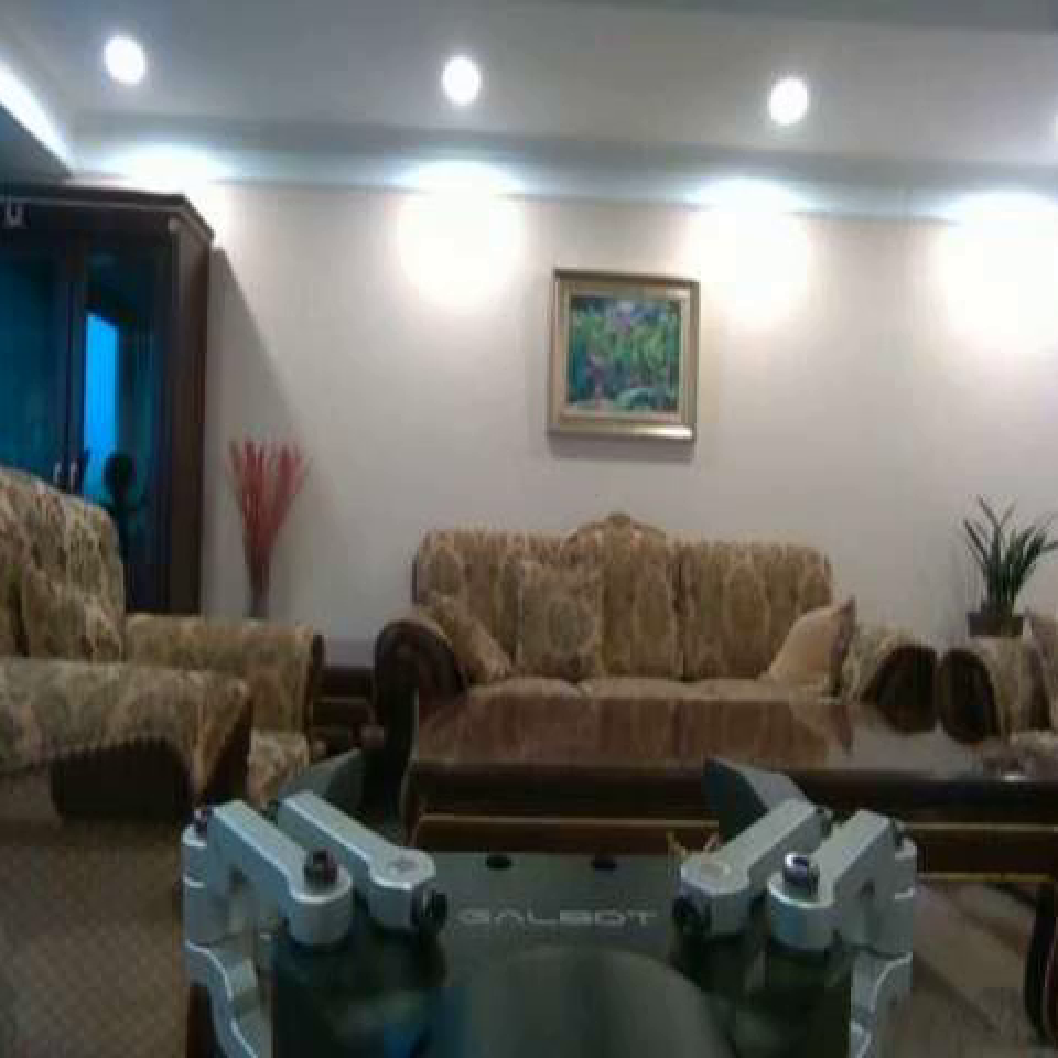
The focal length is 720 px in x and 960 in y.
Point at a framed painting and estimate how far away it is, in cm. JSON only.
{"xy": [624, 351], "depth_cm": 378.7}
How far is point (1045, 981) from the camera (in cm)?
172.2
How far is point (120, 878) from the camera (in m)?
1.45
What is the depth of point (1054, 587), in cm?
380.7
